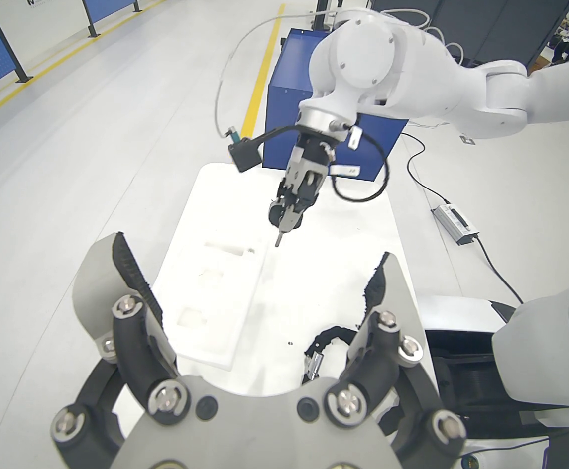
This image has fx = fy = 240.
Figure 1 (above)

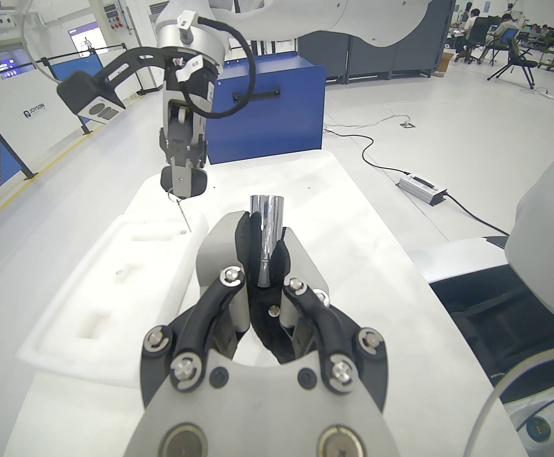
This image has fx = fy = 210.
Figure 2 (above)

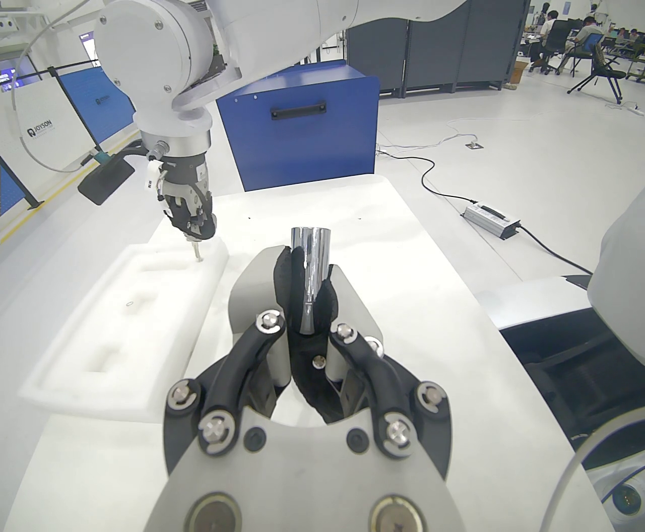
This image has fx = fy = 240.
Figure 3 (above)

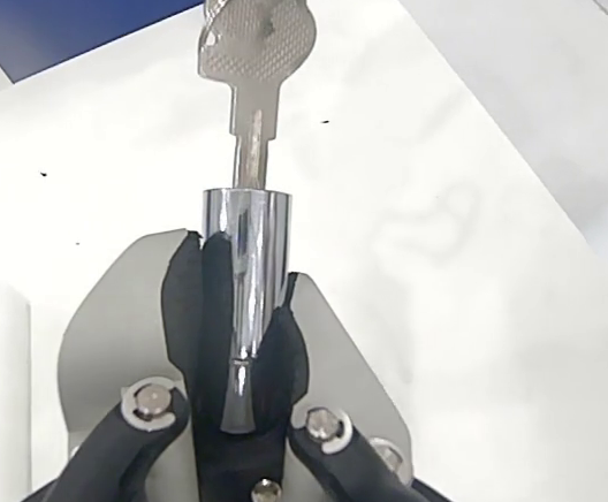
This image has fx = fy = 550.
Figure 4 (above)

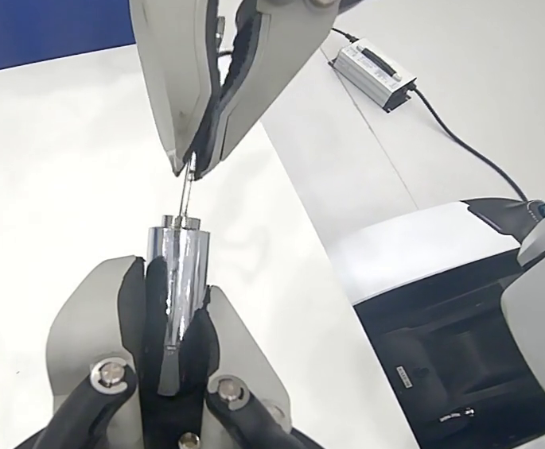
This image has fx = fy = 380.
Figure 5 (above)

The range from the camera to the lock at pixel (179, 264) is 10.7 cm.
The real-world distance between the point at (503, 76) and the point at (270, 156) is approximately 165.2 cm.
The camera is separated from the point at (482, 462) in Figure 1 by 56.8 cm.
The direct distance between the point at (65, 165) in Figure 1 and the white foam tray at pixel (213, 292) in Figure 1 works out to 182.7 cm.
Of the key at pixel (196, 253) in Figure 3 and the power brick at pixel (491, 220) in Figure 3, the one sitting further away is the power brick.
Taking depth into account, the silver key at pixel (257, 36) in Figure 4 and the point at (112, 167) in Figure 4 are 38.8 cm apart.
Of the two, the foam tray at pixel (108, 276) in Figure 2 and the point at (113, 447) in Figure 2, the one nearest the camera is the point at (113, 447) in Figure 2.
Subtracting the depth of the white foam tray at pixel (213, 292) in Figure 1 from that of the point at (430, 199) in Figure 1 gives 128.0 cm.
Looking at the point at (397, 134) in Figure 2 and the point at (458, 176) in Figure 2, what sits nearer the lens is the point at (458, 176) in Figure 2.
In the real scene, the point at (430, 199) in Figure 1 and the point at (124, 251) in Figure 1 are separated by 200.2 cm, point to point.
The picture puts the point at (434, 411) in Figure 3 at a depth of 6.7 cm.
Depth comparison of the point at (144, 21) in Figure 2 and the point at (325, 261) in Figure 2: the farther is the point at (144, 21) in Figure 2.
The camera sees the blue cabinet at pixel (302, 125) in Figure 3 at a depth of 62.3 cm.
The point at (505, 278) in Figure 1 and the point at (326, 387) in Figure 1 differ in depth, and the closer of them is the point at (326, 387) in Figure 1.
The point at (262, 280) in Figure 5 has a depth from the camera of 40.0 cm.
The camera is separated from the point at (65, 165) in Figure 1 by 148.1 cm.
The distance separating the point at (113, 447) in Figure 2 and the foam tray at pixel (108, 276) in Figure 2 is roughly 23.7 cm.
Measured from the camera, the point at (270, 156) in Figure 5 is 48.8 cm away.
